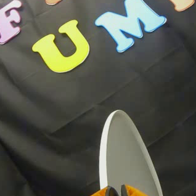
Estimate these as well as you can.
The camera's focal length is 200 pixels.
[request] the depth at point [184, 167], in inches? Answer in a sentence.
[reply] Relative to the camera, point [184, 167] sits at a depth of 37.5 in.
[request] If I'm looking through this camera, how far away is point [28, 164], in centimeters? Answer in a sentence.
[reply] Relative to the camera, point [28, 164] sits at a depth of 100.5 cm.
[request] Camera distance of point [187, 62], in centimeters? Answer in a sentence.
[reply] Relative to the camera, point [187, 62] sits at a depth of 102.5 cm.
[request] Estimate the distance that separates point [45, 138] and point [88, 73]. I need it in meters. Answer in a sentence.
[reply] The real-world distance between point [45, 138] and point [88, 73] is approximately 0.470 m.
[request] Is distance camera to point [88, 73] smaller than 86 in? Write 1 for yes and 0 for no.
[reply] 1
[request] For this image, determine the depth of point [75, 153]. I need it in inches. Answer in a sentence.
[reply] Point [75, 153] has a depth from the camera of 40.7 in.
